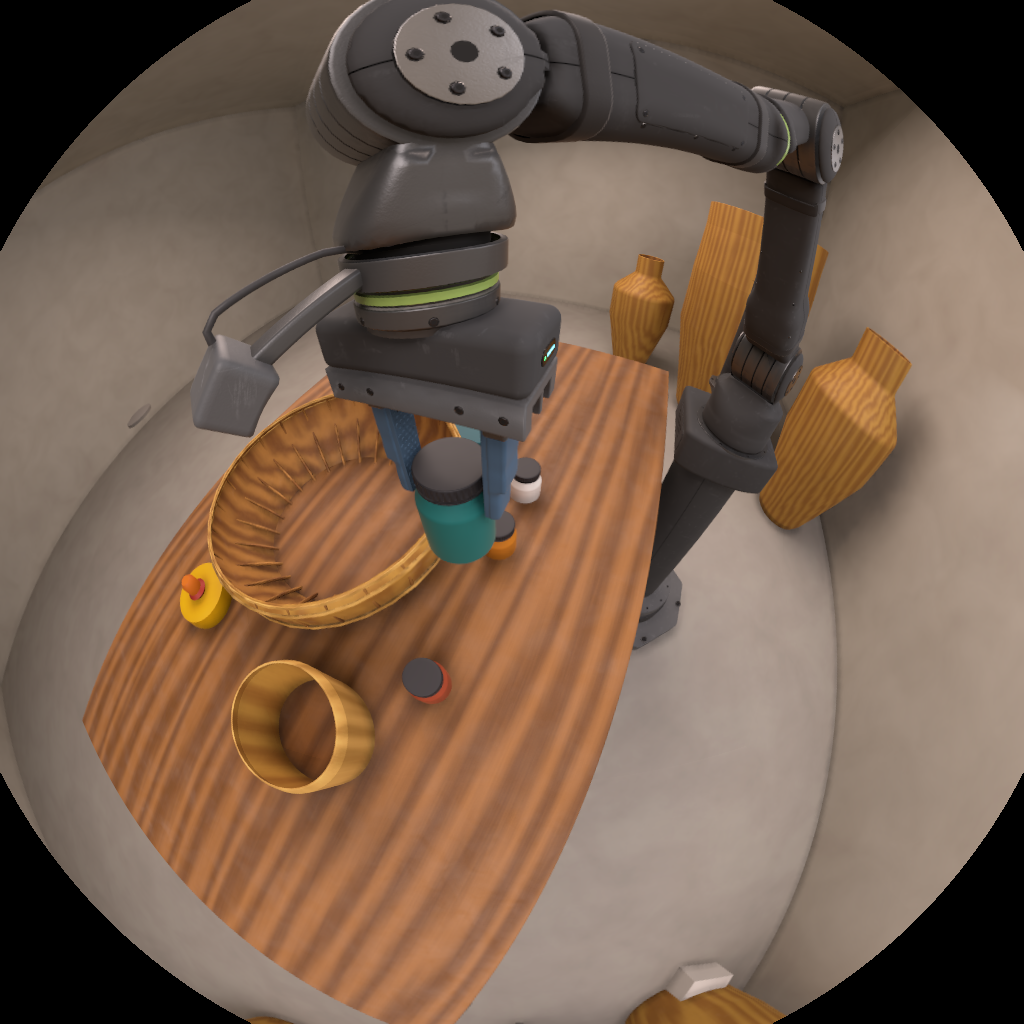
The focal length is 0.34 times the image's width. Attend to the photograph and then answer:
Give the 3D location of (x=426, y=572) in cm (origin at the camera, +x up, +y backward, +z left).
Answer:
(-7.9, -44.0, 11.2)

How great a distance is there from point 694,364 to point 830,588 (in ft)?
4.825

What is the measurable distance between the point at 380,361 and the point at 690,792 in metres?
1.423

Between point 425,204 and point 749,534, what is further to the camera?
point 749,534

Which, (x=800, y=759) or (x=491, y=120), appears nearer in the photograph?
(x=491, y=120)

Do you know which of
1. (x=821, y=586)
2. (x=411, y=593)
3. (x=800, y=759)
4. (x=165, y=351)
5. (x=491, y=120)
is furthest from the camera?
(x=165, y=351)

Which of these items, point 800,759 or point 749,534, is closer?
point 800,759

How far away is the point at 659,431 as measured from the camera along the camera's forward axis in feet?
2.413

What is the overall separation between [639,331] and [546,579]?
214.9cm

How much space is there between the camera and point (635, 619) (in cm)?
47.7

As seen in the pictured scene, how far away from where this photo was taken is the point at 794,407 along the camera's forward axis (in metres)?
1.181

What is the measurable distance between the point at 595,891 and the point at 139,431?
193.95 inches

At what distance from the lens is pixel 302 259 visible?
0.074 metres

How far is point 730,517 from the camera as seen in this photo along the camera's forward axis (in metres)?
1.529

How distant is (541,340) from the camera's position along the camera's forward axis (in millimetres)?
117

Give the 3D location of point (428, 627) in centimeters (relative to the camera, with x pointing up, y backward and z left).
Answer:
(-16.5, -46.6, 11.9)

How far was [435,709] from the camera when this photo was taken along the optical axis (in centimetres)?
39.6

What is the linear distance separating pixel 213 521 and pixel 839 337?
3.194m

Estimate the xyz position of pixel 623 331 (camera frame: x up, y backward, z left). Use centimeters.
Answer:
(124.4, -208.0, -76.8)

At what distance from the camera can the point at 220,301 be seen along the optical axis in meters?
2.458

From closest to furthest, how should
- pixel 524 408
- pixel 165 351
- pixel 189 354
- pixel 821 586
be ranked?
pixel 524 408 < pixel 821 586 < pixel 165 351 < pixel 189 354

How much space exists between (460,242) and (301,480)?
0.668m

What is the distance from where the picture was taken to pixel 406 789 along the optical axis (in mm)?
327
